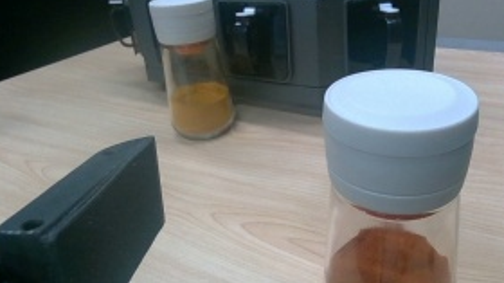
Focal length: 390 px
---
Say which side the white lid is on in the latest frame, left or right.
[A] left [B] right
[B]
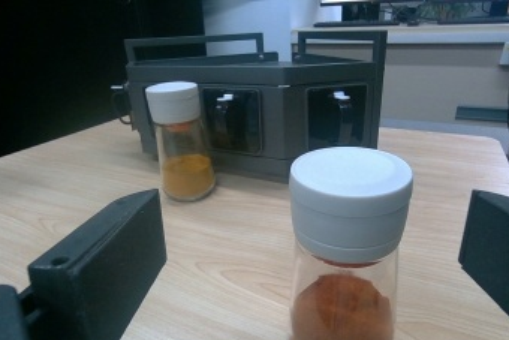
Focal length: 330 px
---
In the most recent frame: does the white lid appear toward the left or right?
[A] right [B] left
[B]
